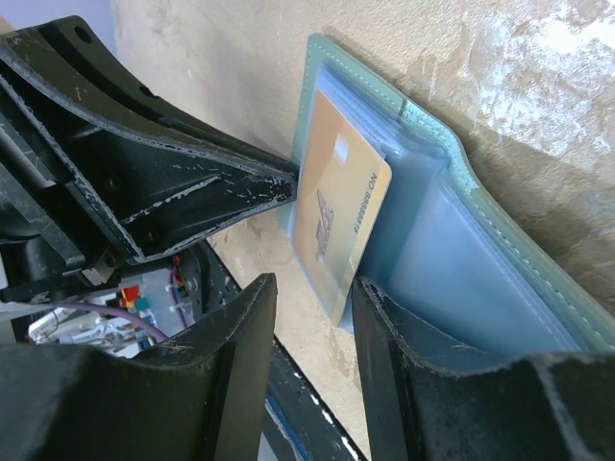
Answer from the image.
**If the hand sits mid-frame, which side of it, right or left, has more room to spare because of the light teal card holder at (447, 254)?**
left

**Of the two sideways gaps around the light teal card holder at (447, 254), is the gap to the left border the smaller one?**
no

